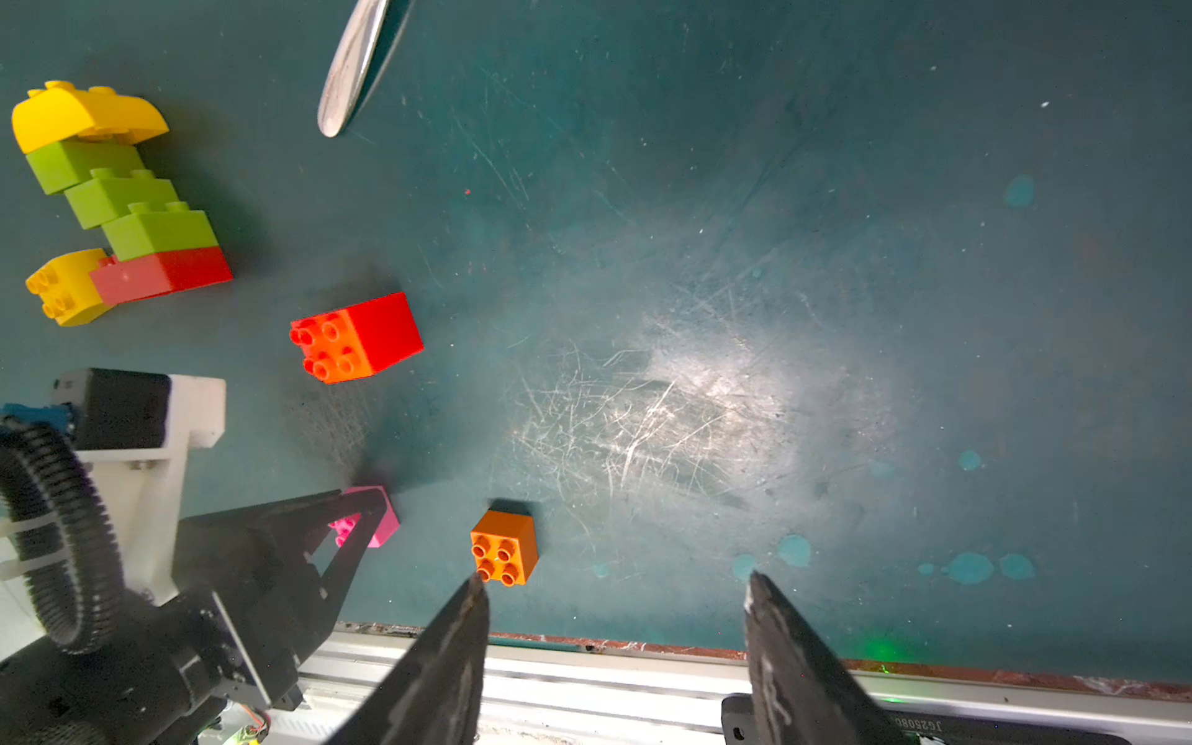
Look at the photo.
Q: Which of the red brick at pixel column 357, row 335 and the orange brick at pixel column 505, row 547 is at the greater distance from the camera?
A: The orange brick.
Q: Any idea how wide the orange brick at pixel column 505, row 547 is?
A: Roughly 3.9 cm.
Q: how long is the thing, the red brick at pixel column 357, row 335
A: Roughly 5.9 cm.
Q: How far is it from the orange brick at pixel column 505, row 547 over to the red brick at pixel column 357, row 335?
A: Roughly 13.3 cm.
